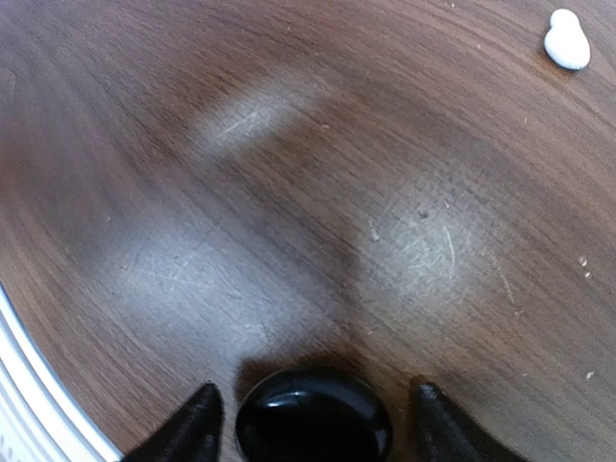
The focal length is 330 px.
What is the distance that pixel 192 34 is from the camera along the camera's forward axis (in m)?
0.12

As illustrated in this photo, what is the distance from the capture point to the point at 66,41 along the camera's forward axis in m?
0.14

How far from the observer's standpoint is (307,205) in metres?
0.10

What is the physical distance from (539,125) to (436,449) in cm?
11.3

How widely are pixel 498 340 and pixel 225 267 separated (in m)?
0.10

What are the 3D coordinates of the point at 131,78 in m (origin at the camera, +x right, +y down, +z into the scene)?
(-0.084, -0.070, 0.124)

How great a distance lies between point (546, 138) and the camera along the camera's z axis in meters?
0.09

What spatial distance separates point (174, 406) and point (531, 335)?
13.3cm

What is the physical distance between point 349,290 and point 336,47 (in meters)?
0.09

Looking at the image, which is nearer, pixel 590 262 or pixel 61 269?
pixel 590 262

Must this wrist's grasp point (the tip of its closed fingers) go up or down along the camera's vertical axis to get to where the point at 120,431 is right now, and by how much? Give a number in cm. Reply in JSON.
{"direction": "down", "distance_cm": 3.6}

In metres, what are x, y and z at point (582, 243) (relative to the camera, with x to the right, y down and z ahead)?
(0.096, 0.005, 0.089)

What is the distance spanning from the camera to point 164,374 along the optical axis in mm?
108

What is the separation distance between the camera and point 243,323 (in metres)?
0.10

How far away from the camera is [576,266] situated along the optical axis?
8.9 cm

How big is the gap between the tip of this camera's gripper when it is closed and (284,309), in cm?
3.3

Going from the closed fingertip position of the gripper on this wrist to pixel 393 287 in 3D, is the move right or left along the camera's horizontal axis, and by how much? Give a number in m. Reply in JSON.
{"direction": "right", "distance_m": 0.023}

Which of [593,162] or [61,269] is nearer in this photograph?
[593,162]

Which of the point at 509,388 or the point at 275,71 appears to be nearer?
the point at 509,388

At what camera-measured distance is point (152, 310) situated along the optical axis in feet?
0.36

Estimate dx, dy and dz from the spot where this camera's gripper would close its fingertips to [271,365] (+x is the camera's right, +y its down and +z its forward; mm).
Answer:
(-15, -9, 10)

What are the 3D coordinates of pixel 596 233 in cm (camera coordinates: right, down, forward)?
(10.4, 0.2, 8.8)

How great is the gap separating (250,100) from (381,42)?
5.4cm

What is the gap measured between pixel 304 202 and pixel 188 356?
0.228 ft

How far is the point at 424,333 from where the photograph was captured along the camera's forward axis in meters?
0.10
